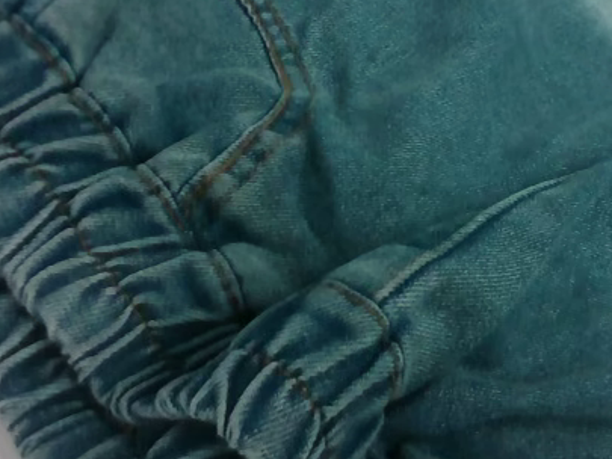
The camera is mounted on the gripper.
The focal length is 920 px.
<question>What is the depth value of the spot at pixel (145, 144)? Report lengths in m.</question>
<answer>roughly 0.218 m</answer>
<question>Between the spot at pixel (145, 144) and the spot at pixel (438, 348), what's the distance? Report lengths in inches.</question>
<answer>roughly 3.3 in</answer>
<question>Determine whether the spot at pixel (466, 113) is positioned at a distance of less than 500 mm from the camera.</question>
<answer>yep</answer>
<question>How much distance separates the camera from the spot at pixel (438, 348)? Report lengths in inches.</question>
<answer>roughly 8.2 in</answer>
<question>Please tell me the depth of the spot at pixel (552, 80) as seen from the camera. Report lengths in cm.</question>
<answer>roughly 29.4 cm</answer>
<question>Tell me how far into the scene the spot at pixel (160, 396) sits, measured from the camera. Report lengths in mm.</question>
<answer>roughly 181 mm</answer>
